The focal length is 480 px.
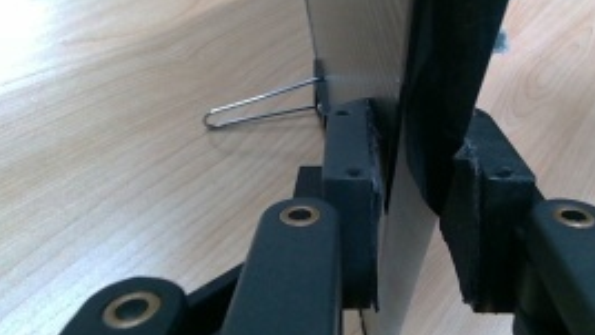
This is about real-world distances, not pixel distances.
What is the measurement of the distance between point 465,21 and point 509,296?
4.8cm

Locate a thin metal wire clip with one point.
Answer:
(256, 105)

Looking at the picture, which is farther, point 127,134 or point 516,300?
point 127,134

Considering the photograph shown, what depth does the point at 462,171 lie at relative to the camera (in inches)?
3.34

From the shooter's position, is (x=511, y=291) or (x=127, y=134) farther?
(x=127, y=134)

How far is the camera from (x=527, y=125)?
0.35 meters

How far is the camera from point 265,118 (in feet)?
0.98

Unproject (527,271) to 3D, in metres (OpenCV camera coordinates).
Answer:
(0.037, 0.017, 0.074)

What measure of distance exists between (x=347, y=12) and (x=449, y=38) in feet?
0.32

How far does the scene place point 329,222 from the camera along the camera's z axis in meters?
0.07

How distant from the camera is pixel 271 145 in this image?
0.29 meters

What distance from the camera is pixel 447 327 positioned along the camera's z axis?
25.0 cm

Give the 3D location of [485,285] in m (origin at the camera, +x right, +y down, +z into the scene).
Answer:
(0.033, 0.020, 0.081)

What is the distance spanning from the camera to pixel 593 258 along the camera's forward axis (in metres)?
0.06

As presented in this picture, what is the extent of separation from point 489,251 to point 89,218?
8.18 inches

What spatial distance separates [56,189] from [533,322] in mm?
230

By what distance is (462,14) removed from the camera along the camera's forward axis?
0.07m

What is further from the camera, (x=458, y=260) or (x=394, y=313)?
(x=394, y=313)
